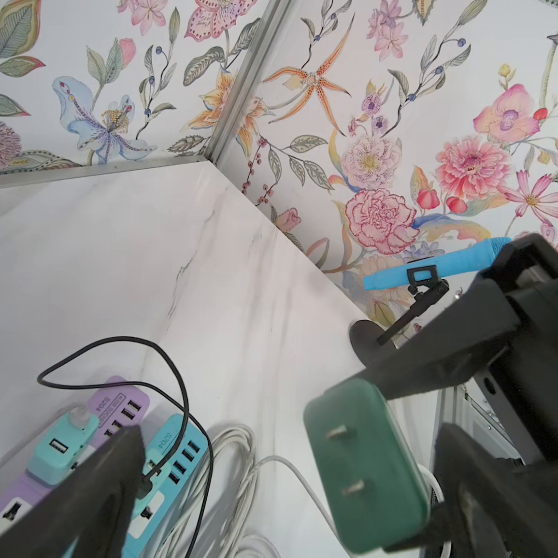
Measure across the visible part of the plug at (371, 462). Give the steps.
Physical span ≈ 2.6 cm
Endpoints: (321, 478), (409, 450)
Apparent span = √((409 − 321)² + (478 − 450)²) = 92 px
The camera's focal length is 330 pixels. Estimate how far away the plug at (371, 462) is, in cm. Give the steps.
Depth = focal length × physical span / apparent span = 330 × 2.6 / 92 = 9.3 cm
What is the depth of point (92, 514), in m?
0.07
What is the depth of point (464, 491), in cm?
8.2
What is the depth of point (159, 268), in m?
0.48
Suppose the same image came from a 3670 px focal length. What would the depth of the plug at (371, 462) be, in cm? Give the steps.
Depth = focal length × physical span / apparent span = 3670 × 2.6 / 92 = 103.7 cm
